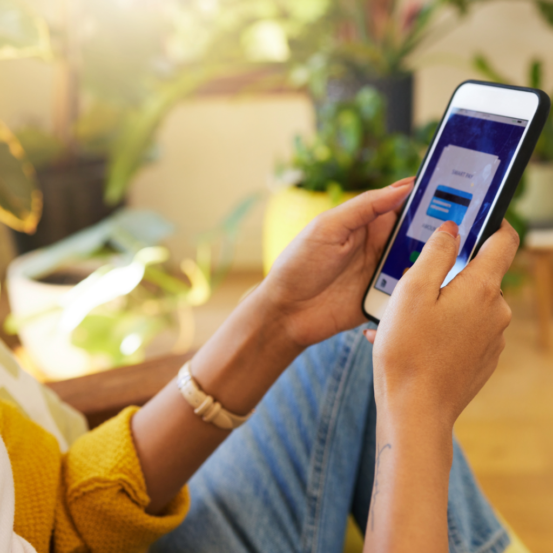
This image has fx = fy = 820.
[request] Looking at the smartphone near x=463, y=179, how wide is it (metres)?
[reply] 0.055 metres
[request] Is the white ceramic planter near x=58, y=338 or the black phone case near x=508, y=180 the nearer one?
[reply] the black phone case
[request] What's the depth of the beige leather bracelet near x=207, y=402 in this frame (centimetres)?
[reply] 49.1 centimetres
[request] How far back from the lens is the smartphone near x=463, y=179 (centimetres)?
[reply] 46.7 centimetres
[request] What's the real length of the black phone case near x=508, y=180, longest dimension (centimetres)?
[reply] 15.5 centimetres
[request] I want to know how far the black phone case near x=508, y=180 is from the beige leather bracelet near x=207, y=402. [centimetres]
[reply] 21.5 centimetres
